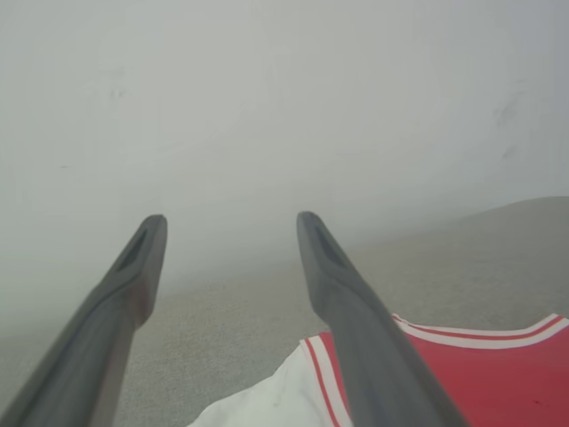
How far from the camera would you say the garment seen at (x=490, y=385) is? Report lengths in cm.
26.3 cm.
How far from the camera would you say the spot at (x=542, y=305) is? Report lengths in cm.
34.7 cm.
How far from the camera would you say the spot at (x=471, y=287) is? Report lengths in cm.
38.3 cm.
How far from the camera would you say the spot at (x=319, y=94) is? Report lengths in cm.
56.3 cm.
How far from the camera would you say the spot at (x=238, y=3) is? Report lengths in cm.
47.3 cm.
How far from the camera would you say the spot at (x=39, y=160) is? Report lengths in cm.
45.8 cm.
